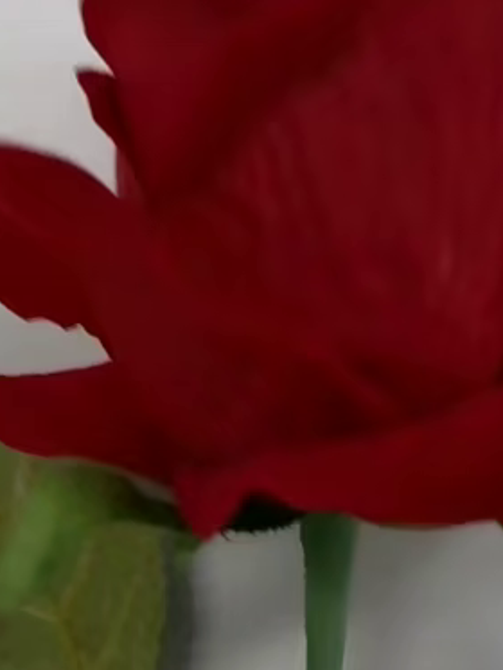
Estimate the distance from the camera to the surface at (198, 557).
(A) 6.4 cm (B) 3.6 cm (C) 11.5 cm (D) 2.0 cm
(C)
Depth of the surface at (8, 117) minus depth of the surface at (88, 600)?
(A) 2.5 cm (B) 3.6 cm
(A)
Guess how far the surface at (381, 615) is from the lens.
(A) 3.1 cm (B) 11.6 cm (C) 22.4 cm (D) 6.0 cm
(B)
